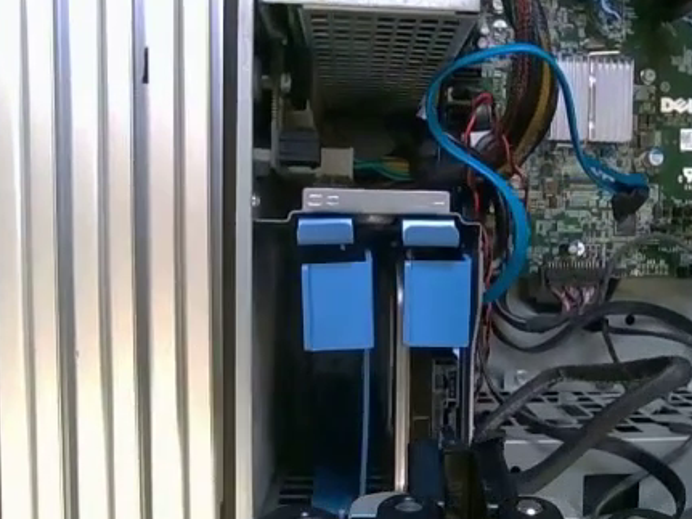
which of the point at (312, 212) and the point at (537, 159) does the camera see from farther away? the point at (537, 159)
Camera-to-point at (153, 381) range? 13.4 inches
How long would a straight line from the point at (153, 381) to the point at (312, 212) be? 7.5 inches
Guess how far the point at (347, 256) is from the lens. 7.7 inches
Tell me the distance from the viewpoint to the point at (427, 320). 7.5 inches
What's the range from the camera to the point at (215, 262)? 13.5 inches
